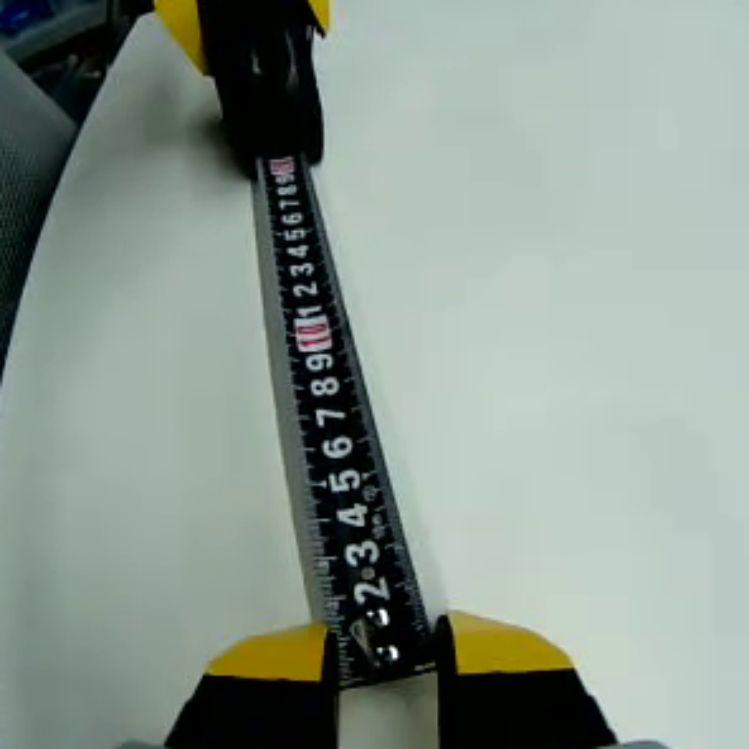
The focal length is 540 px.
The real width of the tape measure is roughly 2.5cm.
